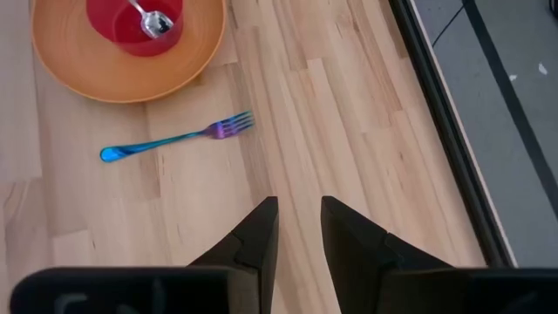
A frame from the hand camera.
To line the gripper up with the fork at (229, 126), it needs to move 7.3 cm left.
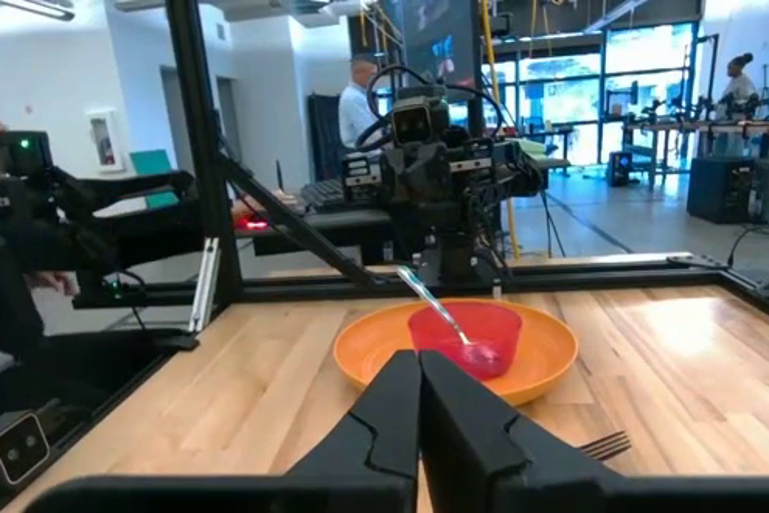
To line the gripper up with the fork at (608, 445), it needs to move 17.0 cm right.
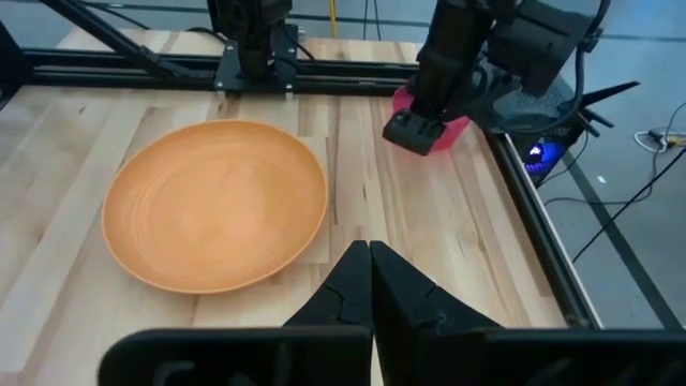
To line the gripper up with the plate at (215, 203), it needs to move 16.2 cm left.
